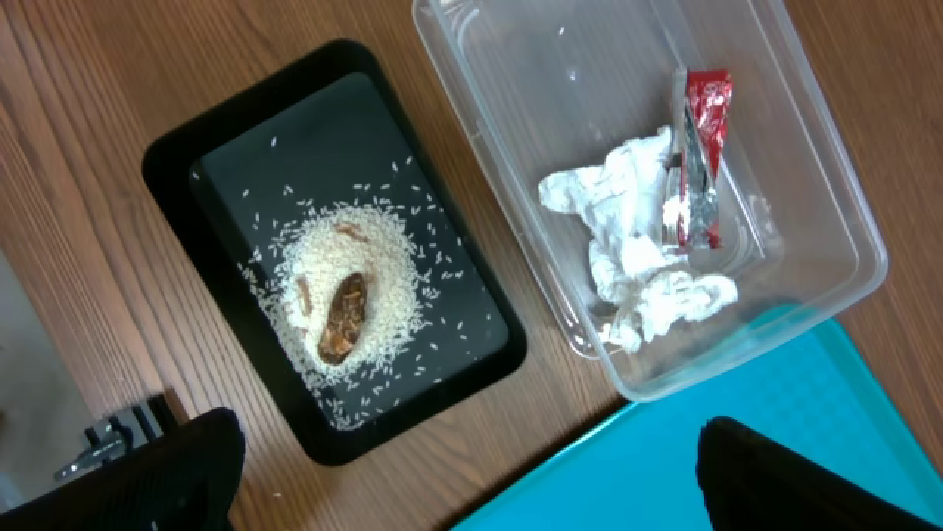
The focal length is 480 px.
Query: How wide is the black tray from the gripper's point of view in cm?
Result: 19.3
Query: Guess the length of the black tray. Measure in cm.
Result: 28.1
